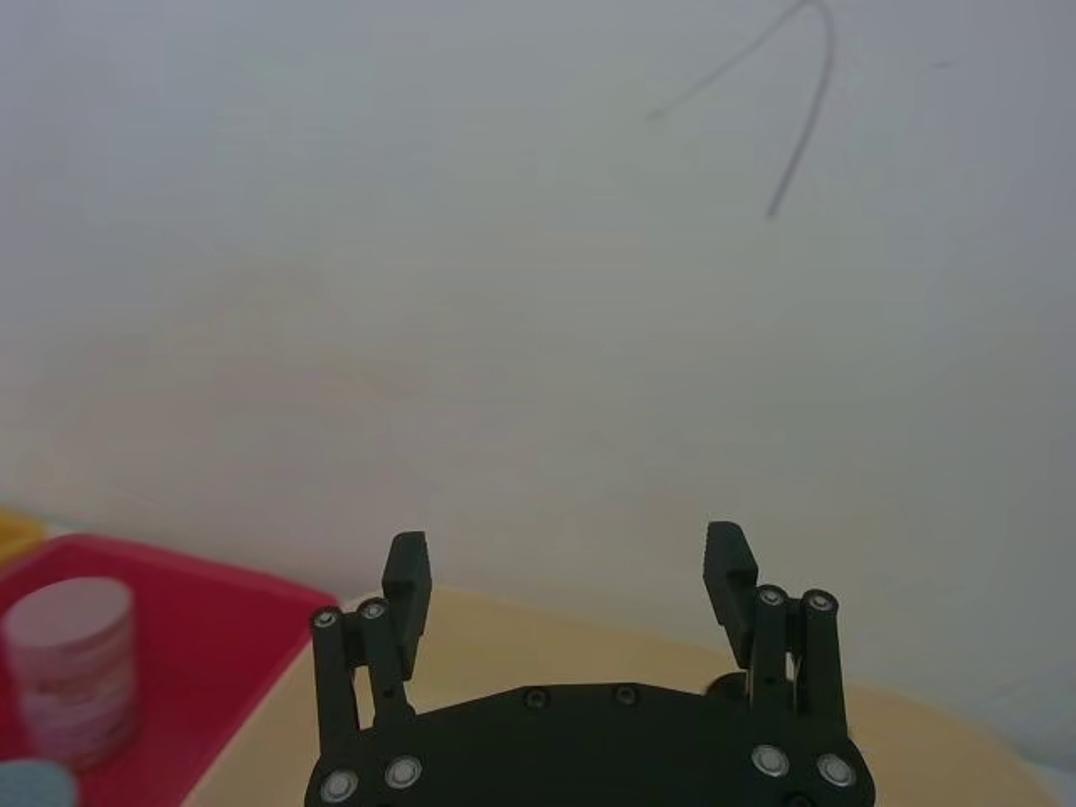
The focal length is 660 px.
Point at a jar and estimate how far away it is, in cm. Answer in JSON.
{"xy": [68, 693], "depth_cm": 30.0}
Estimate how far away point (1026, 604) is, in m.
0.396
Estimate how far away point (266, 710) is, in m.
0.284
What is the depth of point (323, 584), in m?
0.486
